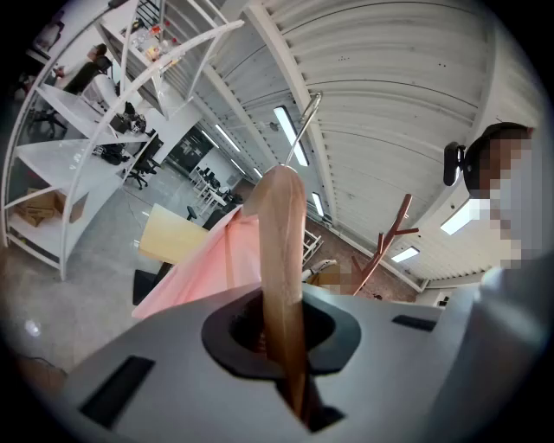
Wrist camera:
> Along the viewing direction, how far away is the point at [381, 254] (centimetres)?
Roughly 42.1 centimetres.
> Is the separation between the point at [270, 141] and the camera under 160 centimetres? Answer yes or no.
No.
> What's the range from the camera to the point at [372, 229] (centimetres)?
Roughly 324.5 centimetres.
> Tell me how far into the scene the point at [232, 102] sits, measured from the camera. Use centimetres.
Roughly 236.7 centimetres.
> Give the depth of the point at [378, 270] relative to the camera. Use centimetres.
Roughly 350.5 centimetres.
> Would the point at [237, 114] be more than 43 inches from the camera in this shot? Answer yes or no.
Yes.
